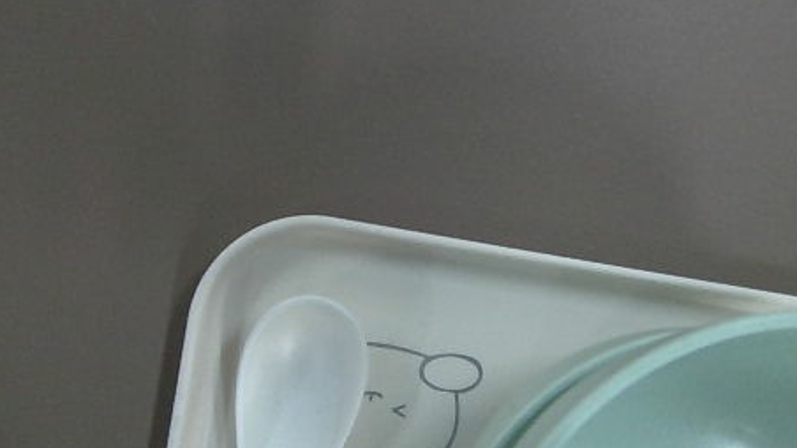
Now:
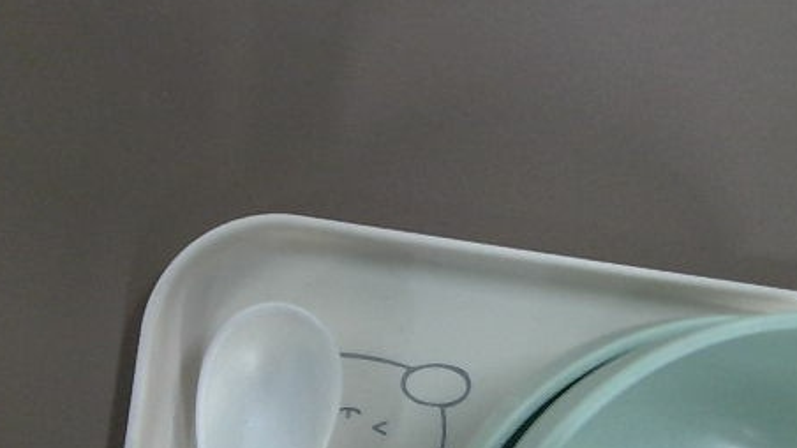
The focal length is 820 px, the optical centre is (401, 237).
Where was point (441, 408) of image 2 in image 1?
[455, 394]
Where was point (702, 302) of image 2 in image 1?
[696, 302]
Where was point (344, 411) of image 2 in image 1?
[368, 395]
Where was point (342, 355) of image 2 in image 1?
[368, 344]
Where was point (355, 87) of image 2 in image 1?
[383, 100]
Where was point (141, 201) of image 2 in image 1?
[187, 202]
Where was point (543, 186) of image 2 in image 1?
[553, 193]
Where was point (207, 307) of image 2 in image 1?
[245, 299]
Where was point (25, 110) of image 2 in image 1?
[84, 117]
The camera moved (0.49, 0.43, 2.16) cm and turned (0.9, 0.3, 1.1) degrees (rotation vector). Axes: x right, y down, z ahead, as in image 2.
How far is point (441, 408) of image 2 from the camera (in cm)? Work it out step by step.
Match in image 1: (455, 394)
Lens distortion: small
With the camera's turn undone = (455, 394) rotated by (-0.9, -0.3, -1.1) degrees = (454, 406)
Shift in x = 454 - 441 = 13 px
Pixels from centre = 454 - 401 = 53 px
Depth = (focal length * move right - pixels from centre * move ahead) / shift = (820 * 0.49 - 53 * 2.16) / 13 = (401.8 - 114.48) / 13 = 287.32 / 13 = 22.1 cm
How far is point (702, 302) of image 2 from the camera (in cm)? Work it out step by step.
Match in image 1: (696, 302)
Lens distortion: small
With the camera's turn undone = (696, 302) rotated by (-0.9, -0.3, -1.1) degrees = (693, 309)
Shift in x = 693 - 702 = -9 px, too small to triangulate
Estimated depth ≈ 23.6 cm
